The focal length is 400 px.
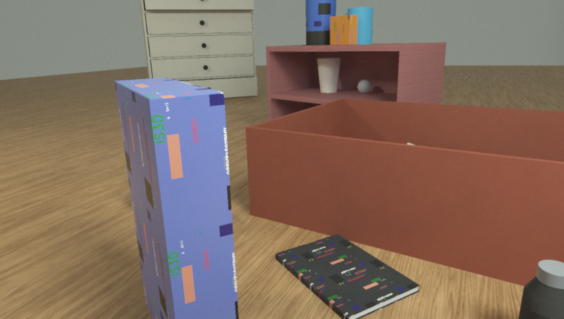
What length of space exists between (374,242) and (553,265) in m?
0.271

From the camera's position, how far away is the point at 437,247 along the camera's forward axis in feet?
1.895

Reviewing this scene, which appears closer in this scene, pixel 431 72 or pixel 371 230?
pixel 371 230

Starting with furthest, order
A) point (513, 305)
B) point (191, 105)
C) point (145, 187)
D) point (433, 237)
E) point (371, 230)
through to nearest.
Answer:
1. point (371, 230)
2. point (433, 237)
3. point (513, 305)
4. point (145, 187)
5. point (191, 105)

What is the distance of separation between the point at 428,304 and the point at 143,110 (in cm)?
40.4

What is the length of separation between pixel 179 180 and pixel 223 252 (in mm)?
78

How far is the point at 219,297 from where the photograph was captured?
1.160ft

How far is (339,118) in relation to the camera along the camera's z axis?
3.352 feet

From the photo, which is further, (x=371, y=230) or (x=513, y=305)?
(x=371, y=230)

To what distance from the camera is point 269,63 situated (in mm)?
1249

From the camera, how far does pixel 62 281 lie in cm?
56.6

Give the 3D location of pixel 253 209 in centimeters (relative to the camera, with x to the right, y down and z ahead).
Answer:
(-5.4, 9.5, 75.8)

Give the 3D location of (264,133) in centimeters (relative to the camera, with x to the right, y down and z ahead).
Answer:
(-3.1, -4.4, 69.9)

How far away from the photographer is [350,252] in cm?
60.2

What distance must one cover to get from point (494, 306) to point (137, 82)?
1.603 ft

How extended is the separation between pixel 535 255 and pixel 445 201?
12.3 cm

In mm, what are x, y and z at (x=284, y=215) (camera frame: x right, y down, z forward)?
(4, 101, 720)

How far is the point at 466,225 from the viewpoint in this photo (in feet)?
1.797

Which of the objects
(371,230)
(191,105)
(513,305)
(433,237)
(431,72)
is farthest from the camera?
(431,72)

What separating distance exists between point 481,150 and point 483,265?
0.401 metres

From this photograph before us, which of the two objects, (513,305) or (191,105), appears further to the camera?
(513,305)

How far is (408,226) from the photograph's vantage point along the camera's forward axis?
595 millimetres

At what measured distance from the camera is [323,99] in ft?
3.696
